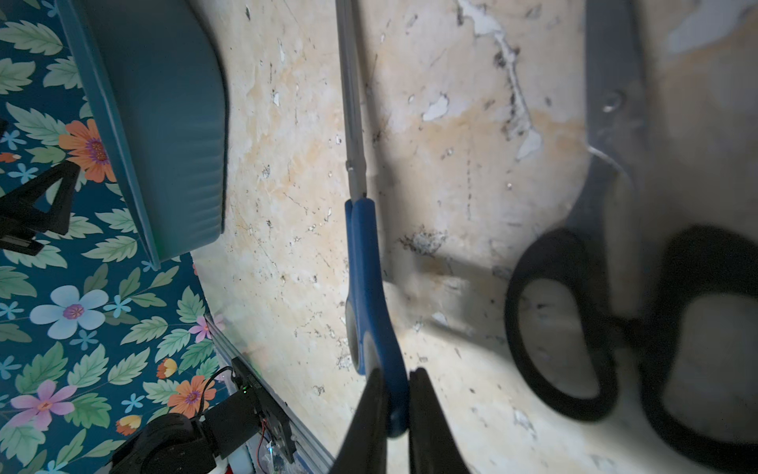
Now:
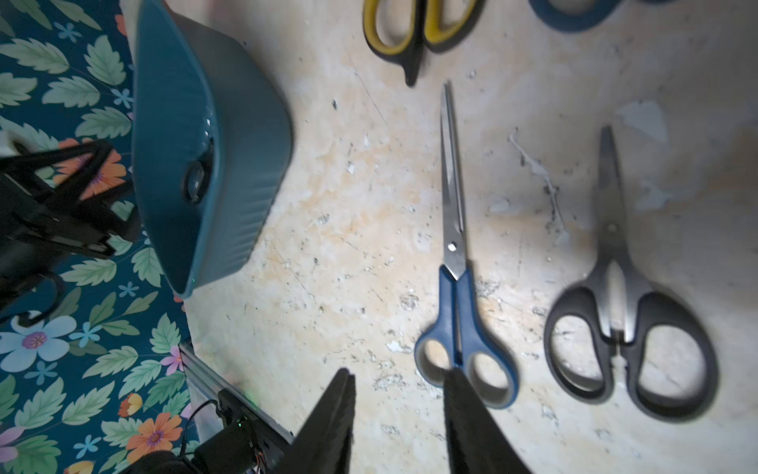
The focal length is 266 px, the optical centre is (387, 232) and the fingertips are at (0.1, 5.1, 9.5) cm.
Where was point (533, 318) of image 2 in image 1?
[493, 284]
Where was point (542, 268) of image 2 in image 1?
[502, 203]
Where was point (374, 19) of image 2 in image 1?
out of view
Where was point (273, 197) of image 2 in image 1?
[223, 154]
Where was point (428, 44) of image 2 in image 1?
out of view
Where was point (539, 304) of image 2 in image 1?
[500, 262]
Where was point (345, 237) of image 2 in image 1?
[286, 192]
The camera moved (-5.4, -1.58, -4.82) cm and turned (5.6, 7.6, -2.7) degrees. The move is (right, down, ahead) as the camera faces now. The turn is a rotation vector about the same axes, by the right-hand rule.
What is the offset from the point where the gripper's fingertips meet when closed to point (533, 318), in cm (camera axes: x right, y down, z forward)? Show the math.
Match in image 1: (493, 284)
Lens distortion: small
With the camera's turn undone = (493, 284) rotated by (-5.6, -7.6, 2.7) degrees = (453, 313)
Disparity in x = 453 - 533 = -80 px
Pixels from centre = 453 - 387 = 66 px
Depth = (focal length * move right - pixels from centre * move ahead) / disparity = (266 * (-5.4) - 66 * (-4.82)) / (-80) = (-1436.4 - (-318.12)) / (-80) = -1118.28 / (-80) = 14.0 cm
Right of the camera ~ 7.7 cm
Down from the camera ~ 4.3 cm
From the fingertips = (right, down, depth) - fingertips = (7.7, 4.3, 14.0) - (0.1, 5.1, 9.5) = (7.6, -0.8, 4.5) cm
Between the fingers? no
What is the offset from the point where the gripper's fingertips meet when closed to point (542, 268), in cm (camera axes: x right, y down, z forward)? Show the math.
Match in image 1: (502, 203)
Lens distortion: small
With the camera's turn undone = (502, 203) rotated by (-5.6, -7.6, 2.7) degrees = (462, 234)
Disparity in x = 462 - 542 = -80 px
Pixels from centre = 462 - 387 = 75 px
Depth = (focal length * move right - pixels from centre * move ahead) / disparity = (266 * (-5.4) - 75 * (-4.82)) / (-80) = (-1436.4 - (-361.5)) / (-80) = -1074.9 / (-80) = 13.4 cm
Right of the camera = (x - centre x) * depth / focal length = (542 - 387) * 13.4 / 266 = 7.8 cm
Down from the camera = (y - centre y) * depth / focal length = (268 - 232) * 13.4 / 266 = 1.8 cm
From the fingertips = (right, down, depth) - fingertips = (7.8, 1.8, 13.4) - (0.1, 5.1, 9.5) = (7.7, -3.3, 3.9) cm
Between the fingers? no
